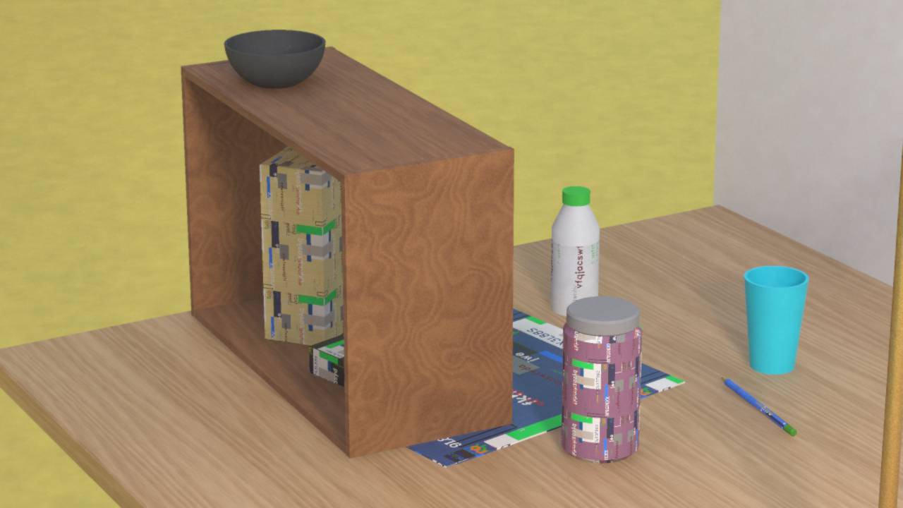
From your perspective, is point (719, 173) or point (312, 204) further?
point (719, 173)

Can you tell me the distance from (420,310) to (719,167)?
795 mm

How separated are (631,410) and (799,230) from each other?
2.127 ft

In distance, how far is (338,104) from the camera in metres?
2.321

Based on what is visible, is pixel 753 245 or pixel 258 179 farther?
pixel 753 245

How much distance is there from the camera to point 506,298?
222.8cm

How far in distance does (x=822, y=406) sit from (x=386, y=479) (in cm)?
45.5

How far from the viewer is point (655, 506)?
6.928 ft

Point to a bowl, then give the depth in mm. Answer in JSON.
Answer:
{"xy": [275, 56], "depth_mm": 2332}

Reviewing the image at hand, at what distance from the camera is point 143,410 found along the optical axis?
7.588 ft

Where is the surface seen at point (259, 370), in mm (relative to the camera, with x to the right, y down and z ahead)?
(-195, 118, 2386)

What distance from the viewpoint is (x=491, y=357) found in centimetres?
224.1

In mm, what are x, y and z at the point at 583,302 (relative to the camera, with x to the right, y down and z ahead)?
(122, 45, 2191)

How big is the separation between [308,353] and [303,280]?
76 millimetres

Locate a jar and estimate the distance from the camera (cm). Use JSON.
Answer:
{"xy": [601, 379], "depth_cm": 216.1}

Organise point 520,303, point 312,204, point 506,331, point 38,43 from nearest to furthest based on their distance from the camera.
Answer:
point 506,331, point 312,204, point 520,303, point 38,43

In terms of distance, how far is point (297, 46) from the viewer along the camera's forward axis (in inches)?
95.37

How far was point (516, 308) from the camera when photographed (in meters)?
2.568

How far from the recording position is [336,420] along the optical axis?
2.263m
